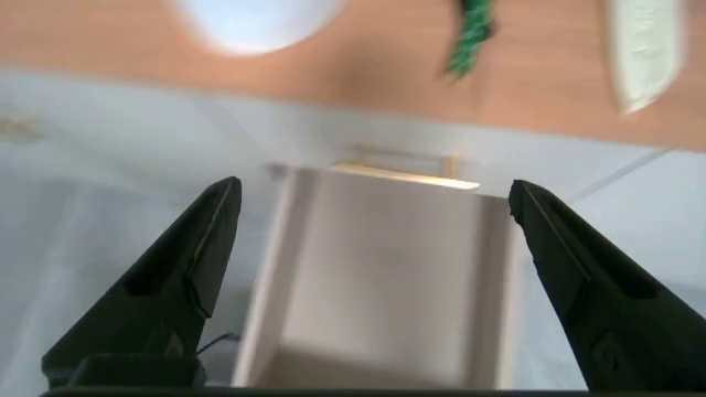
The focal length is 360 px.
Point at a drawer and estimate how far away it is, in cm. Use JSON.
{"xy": [383, 307], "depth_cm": 60.3}
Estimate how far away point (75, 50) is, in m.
0.308
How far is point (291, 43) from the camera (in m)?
0.281
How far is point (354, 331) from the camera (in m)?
0.604
